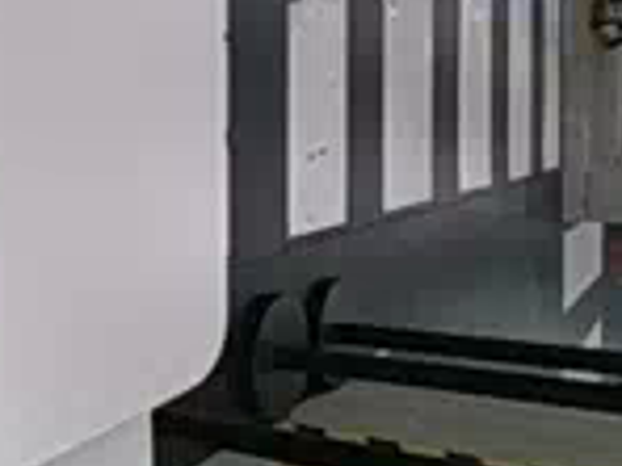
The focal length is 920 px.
depth reading for point (590, 451) (meters)	2.263
more distant of point (6, 346) / point (187, 18)	point (187, 18)
point (111, 283) / point (128, 413) distance (meters)	0.071
closest to lens, point (128, 413) or point (498, 52)	point (128, 413)
est. distance point (6, 346) to point (590, 451) (meters)	2.080
point (111, 283) depth value (meters)	0.443
depth at point (170, 132) (meters)	0.485
